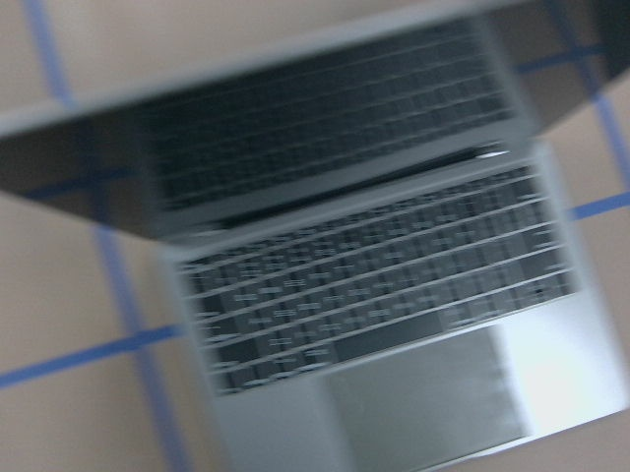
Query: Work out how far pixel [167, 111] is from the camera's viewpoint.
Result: 16.2 centimeters
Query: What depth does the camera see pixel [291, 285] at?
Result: 31.0 centimeters
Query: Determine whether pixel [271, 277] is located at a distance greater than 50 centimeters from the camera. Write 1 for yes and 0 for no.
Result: 0
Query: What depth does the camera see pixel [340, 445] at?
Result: 31.6 centimeters
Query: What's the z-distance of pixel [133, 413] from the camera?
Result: 31.6 centimeters
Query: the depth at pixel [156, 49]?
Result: 33.6 centimeters
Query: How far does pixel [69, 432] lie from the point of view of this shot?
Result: 31.6 centimeters
